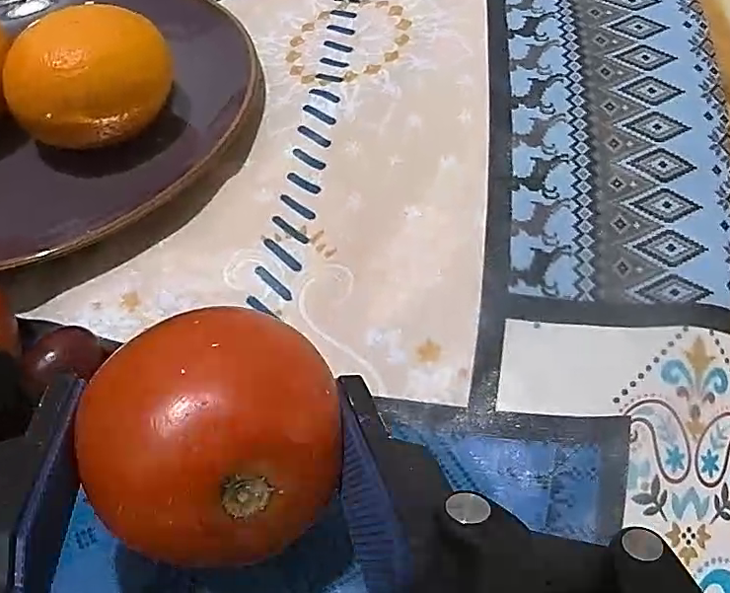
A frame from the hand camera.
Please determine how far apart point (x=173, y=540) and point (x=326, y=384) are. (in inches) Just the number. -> 1.5
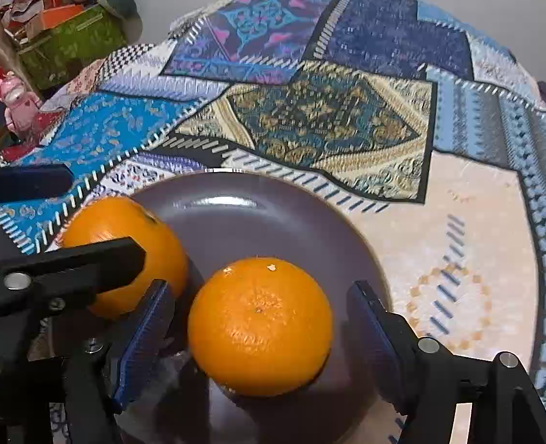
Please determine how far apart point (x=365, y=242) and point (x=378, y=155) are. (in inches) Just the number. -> 4.1
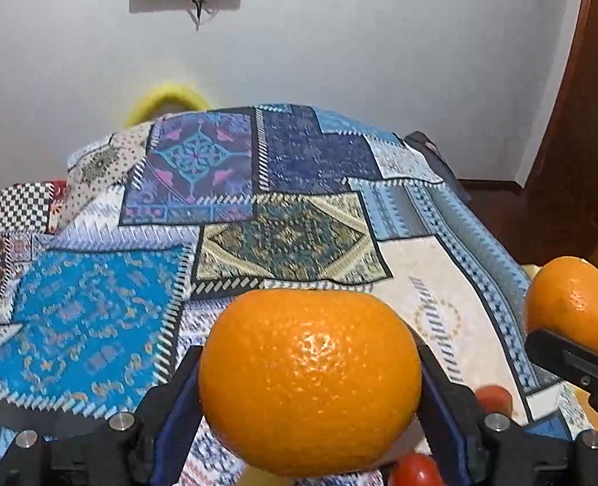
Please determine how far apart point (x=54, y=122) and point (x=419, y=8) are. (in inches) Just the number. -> 63.8
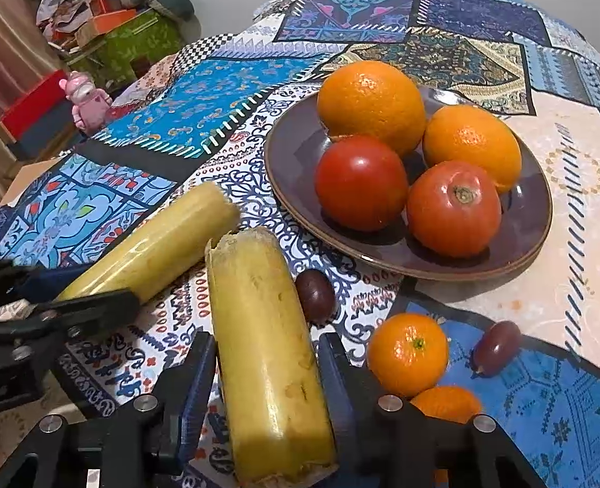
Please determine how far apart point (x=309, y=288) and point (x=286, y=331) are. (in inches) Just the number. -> 1.1
